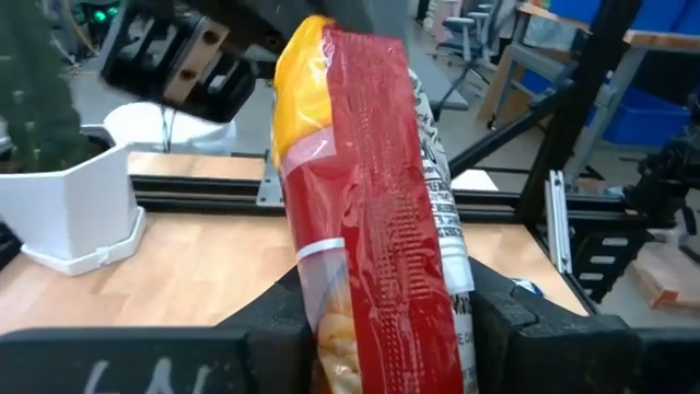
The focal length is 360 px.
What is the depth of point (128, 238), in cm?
45.3
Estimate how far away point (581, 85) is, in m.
0.467
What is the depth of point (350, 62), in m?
0.072
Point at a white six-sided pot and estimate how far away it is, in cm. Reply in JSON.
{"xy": [71, 213], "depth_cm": 37.7}
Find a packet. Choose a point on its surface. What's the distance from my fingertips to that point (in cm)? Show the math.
Where the fingertips would meet: pixel (385, 262), depth ≈ 11.0 cm
Packet: pixel (348, 148), depth ≈ 6.8 cm
Forward = object depth - fingertip depth = 6.8 - 11.0 = -4.2 cm
Right of the fingertips ≈ -1.1 cm
Down from the fingertips ≈ -2.9 cm
Straight-line distance = √(forward² + right² + down²) = √((-4.2)² + (-1.1)² + (-2.9)²) = 5.2 cm
